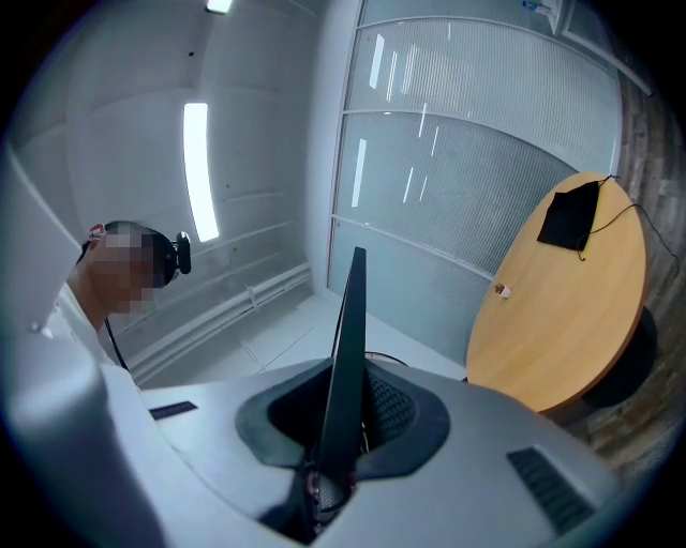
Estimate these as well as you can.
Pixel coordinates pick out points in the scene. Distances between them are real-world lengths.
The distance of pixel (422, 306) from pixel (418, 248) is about 0.66 m.
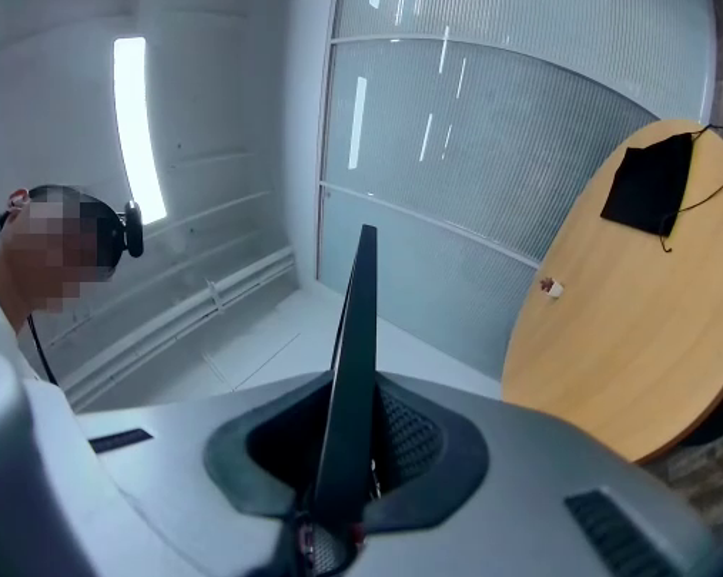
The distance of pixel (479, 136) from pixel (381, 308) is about 1.67 m.
